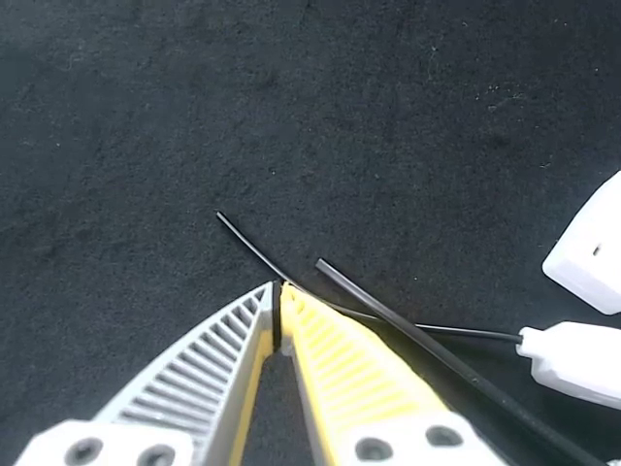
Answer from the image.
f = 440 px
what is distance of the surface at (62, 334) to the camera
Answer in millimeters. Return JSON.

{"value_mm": 181}

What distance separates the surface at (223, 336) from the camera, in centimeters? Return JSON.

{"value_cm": 10.7}

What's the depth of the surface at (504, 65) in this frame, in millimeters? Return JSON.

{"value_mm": 211}

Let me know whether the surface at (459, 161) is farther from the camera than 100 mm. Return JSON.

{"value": true}

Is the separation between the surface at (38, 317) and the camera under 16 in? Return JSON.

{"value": true}

